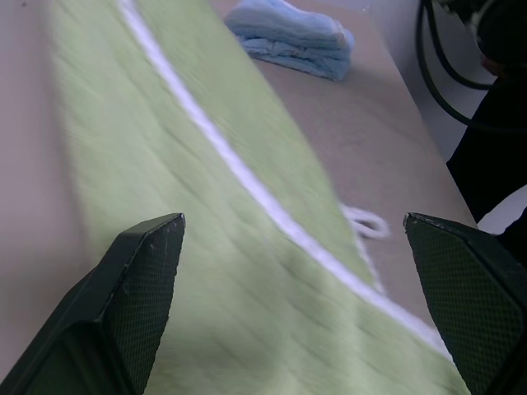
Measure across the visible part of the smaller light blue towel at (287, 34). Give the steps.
True span ≈ 14.6 cm
Edges: (226, 17), (350, 52)
Span in pixels = √((350 - 226)² + (52 - 17)²) = 129 px
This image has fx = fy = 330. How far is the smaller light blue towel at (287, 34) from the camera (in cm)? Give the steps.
Distance = focal length × true span / span in pixels = 330 × 14.6 / 129 = 37.3 cm
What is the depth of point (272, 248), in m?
0.16
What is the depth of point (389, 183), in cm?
25.1
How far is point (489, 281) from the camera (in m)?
0.06
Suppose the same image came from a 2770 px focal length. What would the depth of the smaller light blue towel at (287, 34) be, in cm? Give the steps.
Distance = focal length × true span / span in pixels = 2770 × 14.6 / 129 = 313.5 cm
